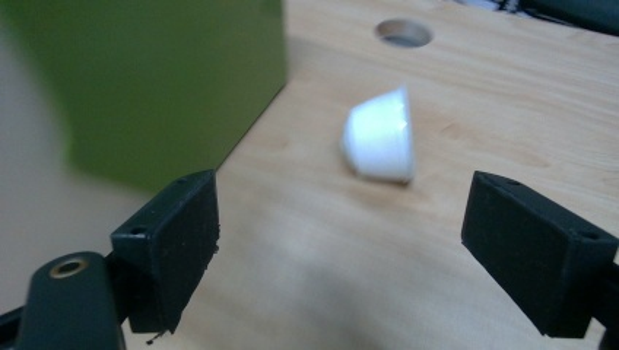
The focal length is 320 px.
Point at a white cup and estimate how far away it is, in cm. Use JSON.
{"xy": [378, 143], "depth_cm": 16.2}
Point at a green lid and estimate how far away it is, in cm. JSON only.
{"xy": [167, 80], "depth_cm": 12.4}
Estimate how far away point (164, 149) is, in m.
0.137
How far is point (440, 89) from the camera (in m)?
0.232
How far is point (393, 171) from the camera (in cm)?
16.9
